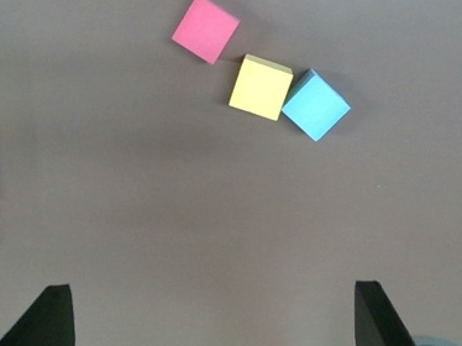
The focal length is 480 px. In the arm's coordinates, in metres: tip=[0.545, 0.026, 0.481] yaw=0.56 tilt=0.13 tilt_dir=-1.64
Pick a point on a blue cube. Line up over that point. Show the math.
Blue cube: at (315, 108)
Where the gripper would land: (260, 89)
Error right in the picture ≈ 0.066 m
Error up in the picture ≈ -0.025 m
Picture right, in the arm's axes = (cos(yaw), sin(yaw)) = (cos(0.56), sin(0.56)) = (0.847, 0.531)
Picture up, in the arm's axes = (-sin(yaw), cos(yaw)) = (-0.531, 0.847)
Move = error right * picture right + error up * picture up = 0.066 * (0.847, 0.531) + (-0.025) * (-0.531, 0.847) = (0.069, 0.014) m
Target = tip + move = (0.545, 0.026) + (0.069, 0.014) = (0.614, 0.040) m
Length of the move = sqrt(0.069^2 + 0.014^2) = 0.070 m
Lined up to begin with (within 0.02 m)? 0.070 >= 0.02, so no
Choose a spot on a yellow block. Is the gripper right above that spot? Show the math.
Yellow block: at (263, 80)
Where the gripper would land: (260, 89)
Error right in the picture ≈ 0.004 m
Error up in the picture ≈ 0.010 m
Picture right, in the arm's axes = (cos(yaw), sin(yaw)) = (cos(0.56), sin(0.56)) = (0.847, 0.531)
Picture up, in the arm's axes = (-sin(yaw), cos(yaw)) = (-0.531, 0.847)
Move = error right * picture right + error up * picture up = 0.004 * (0.847, 0.531) + 0.010 * (-0.531, 0.847) = (-0.002, 0.011) m
Target = tip + move = (0.545, 0.026) + (-0.002, 0.011) = (0.543, 0.037) m
Length of the move = sqrt((-0.002)^2 + 0.011^2) = 0.011 m
Lined up (within 0.02 m)? 0.011 < 0.02, so yes
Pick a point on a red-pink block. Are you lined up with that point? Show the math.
Red-pink block: at (206, 29)
Where the gripper would land: (260, 89)
Error right in the picture ≈ -0.064 m
Error up in the picture ≈ 0.072 m
Picture right, in the arm's axes = (cos(yaw), sin(yaw)) = (cos(0.56), sin(0.56)) = (0.847, 0.531)
Picture up, in the arm's axes = (-sin(yaw), cos(yaw)) = (-0.531, 0.847)
Move = error right * picture right + error up * picture up = -0.064 * (0.847, 0.531) + 0.072 * (-0.531, 0.847) = (-0.092, 0.027) m
Target = tip + move = (0.545, 0.026) + (-0.092, 0.027) = (0.453, 0.053) m
Length of the move = sqrt((-0.092)^2 + 0.027^2) = 0.096 m
Lined up (within 0.02 m)? 0.096 >= 0.02, so no
